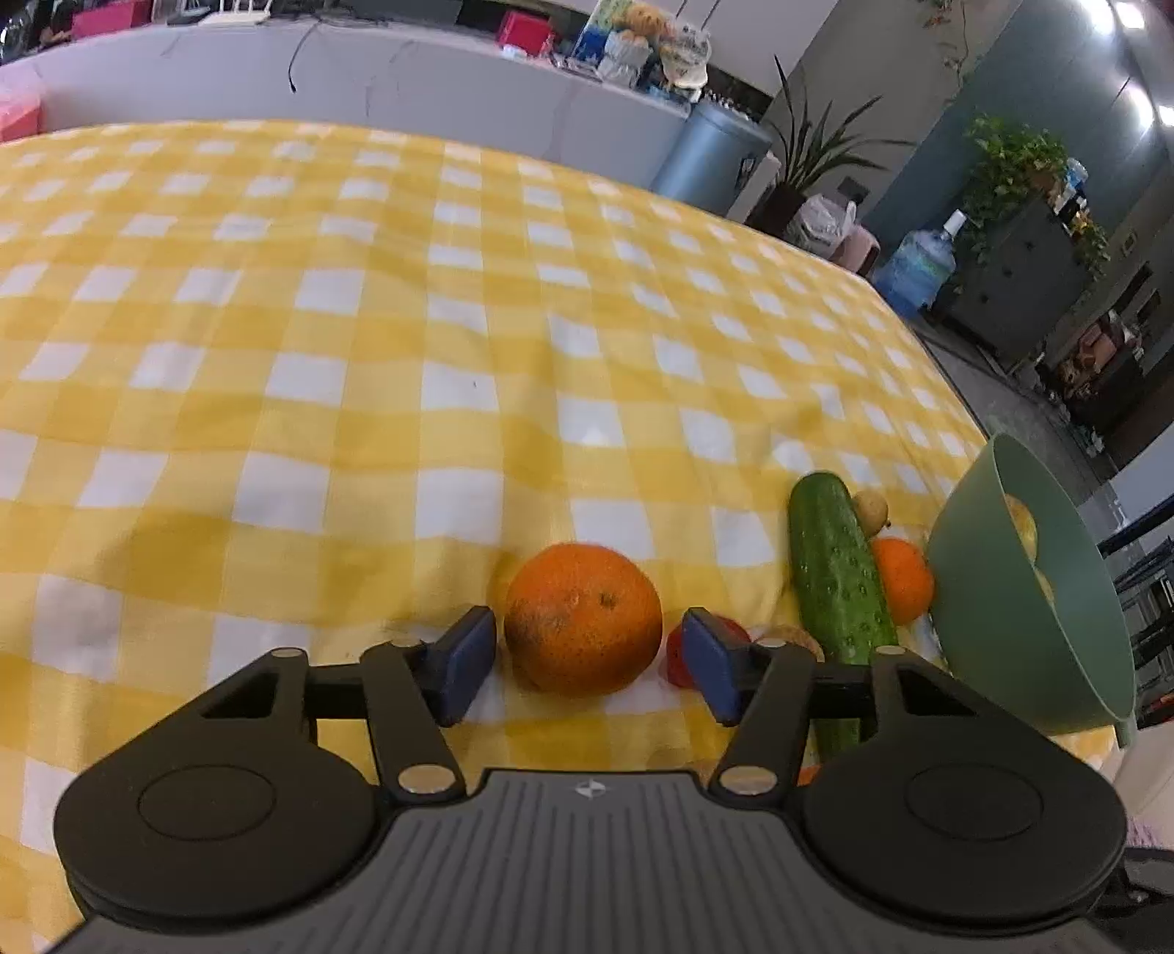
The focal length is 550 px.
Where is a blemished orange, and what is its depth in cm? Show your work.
Pixel: (584, 618)
Edge pixels: (504, 641), (658, 597)
Apparent size = √((658 - 504)² + (641 - 597)²) = 160 px
Actual size ≈ 4.6 cm
Depth = focal length × actual size / apparent size = 550 × 4.6 / 160 = 15.8 cm
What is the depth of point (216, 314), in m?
0.19
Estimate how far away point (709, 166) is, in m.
1.32
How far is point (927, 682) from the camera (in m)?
0.08
